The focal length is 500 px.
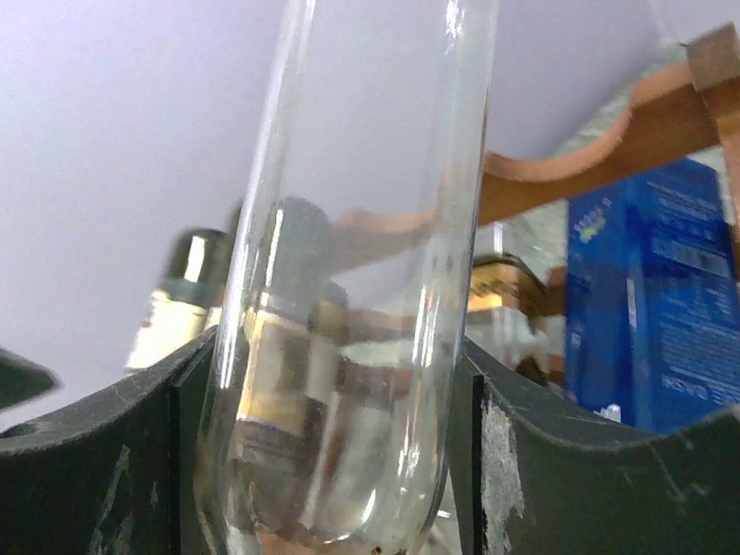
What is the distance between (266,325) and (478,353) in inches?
1.93

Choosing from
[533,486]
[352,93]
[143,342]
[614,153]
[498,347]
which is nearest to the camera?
[533,486]

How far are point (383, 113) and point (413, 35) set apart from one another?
0.88 inches

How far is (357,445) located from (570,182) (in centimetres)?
19.0

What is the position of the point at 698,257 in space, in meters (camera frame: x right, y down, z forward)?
(0.156, -0.010, 0.241)

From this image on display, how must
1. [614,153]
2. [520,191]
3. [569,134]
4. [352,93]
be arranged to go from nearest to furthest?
[352,93] → [614,153] → [520,191] → [569,134]

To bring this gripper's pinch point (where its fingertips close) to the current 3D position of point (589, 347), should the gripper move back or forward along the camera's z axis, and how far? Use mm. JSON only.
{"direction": "forward", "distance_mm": 96}

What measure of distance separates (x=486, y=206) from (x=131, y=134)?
41.4 centimetres

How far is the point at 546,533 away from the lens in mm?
66

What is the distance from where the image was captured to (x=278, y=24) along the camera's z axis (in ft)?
1.596

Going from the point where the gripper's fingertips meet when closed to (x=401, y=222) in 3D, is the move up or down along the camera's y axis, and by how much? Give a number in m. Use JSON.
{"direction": "up", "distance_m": 0.030}

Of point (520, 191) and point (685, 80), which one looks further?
point (520, 191)

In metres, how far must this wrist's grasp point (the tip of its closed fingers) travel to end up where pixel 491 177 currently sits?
0.145

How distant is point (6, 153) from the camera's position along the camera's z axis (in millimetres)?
494

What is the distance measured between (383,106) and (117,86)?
0.478 m

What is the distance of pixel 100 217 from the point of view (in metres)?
0.559

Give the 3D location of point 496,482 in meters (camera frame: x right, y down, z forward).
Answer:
(0.022, 0.036, 0.088)

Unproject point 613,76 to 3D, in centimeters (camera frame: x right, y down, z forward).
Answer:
(29.6, -24.4, 61.2)

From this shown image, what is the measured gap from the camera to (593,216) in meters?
0.274

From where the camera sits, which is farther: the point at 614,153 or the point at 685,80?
the point at 614,153

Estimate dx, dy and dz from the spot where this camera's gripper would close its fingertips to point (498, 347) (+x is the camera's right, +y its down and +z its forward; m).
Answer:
(0.082, 0.021, 0.135)

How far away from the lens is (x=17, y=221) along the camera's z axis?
537 mm

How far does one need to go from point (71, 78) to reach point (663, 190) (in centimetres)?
51.2

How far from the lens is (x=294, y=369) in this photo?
0.102 m

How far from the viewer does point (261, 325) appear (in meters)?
0.104

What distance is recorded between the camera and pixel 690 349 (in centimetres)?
21.5

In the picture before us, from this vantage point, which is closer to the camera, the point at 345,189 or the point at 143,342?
the point at 345,189
